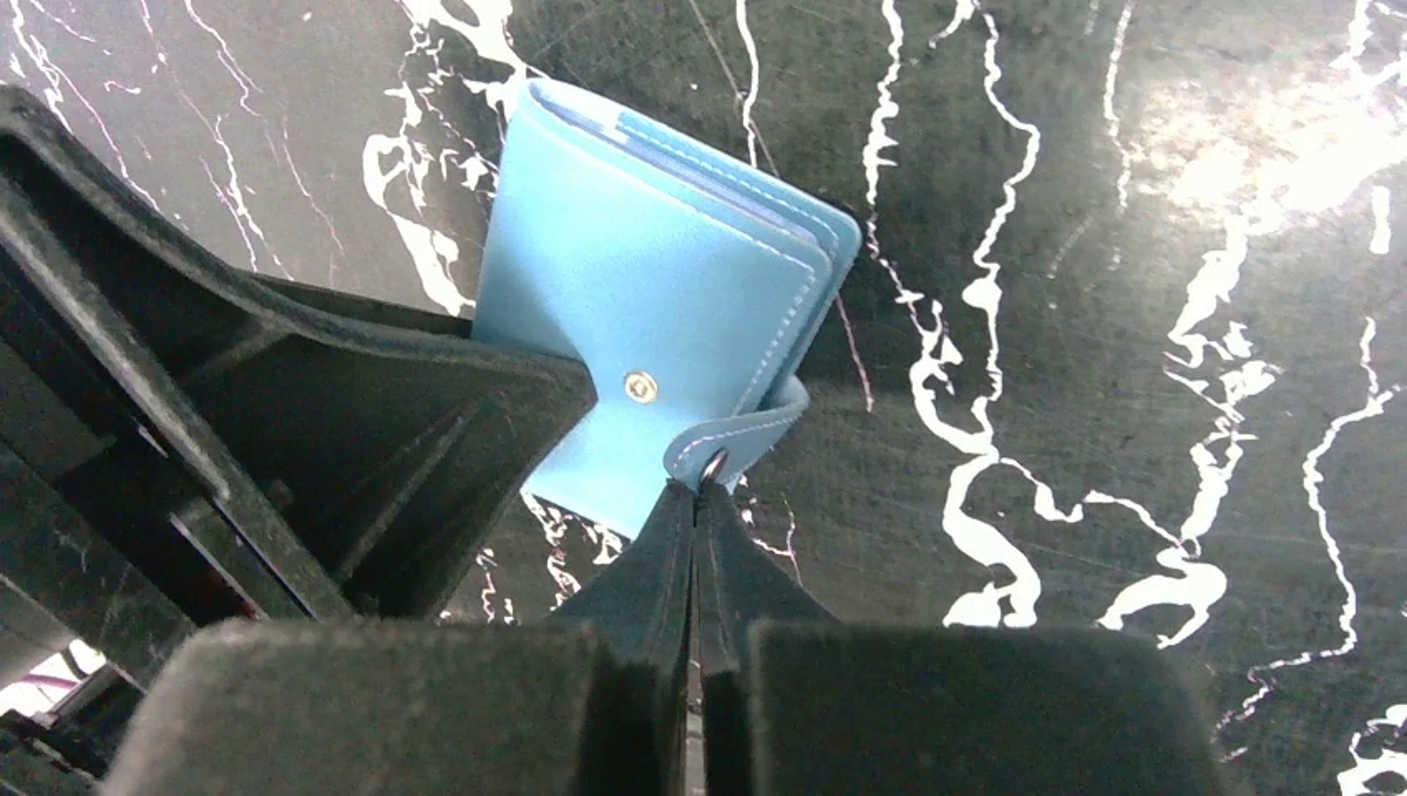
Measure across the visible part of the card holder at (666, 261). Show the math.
Physical size ≈ 8.1 cm
Edge pixels: (482, 260), (807, 399)
Apparent size = √((807 − 482)² + (399 − 260)²) = 353 px
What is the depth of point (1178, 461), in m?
0.156
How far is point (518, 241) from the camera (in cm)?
16.0
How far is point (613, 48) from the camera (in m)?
0.147
